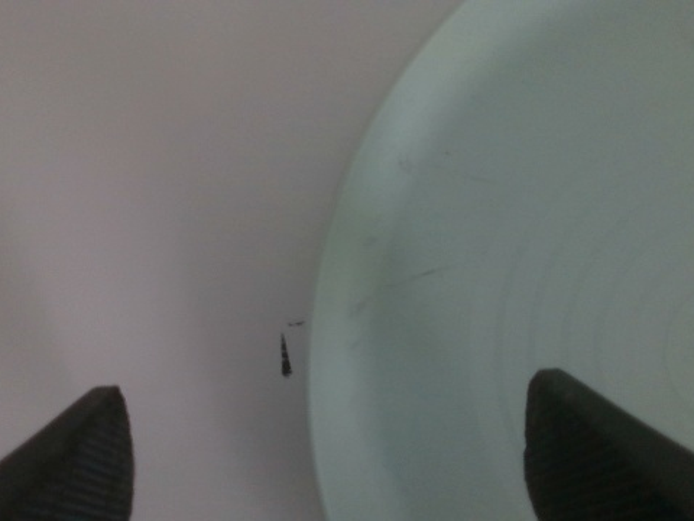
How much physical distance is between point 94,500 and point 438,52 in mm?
131

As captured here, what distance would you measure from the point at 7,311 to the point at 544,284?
139 mm

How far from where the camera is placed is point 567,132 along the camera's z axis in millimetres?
178

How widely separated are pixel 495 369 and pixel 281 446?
60mm

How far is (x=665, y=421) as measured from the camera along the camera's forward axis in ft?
0.59

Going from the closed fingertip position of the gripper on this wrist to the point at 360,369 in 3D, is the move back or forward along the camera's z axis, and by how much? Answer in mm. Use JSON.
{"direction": "forward", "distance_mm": 53}

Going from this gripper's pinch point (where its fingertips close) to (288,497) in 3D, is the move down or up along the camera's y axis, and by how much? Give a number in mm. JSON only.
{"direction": "down", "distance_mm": 29}

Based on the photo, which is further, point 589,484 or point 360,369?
point 360,369

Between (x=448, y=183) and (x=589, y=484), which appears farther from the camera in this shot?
(x=448, y=183)

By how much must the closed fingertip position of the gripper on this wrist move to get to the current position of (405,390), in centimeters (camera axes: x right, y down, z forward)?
(1.8, 0.3, 5.4)

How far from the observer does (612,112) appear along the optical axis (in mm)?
180

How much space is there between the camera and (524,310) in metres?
0.18

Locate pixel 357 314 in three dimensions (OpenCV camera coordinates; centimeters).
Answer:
(0.3, 1.4, 17.4)

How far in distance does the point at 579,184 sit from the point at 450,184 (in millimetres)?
35

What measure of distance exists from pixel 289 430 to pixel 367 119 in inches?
3.32

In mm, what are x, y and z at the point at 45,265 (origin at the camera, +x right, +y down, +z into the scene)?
(-74, 1, 158)

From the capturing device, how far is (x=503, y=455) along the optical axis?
176 millimetres

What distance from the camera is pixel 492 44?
171 mm

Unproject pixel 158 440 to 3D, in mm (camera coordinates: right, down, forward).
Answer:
(-46, 44, 159)

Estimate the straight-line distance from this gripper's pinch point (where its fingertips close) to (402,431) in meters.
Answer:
0.06

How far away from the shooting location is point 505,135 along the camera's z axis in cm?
17.6

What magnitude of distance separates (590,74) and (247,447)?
131 millimetres

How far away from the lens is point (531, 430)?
12.0cm

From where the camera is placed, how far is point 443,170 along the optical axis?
0.18 meters
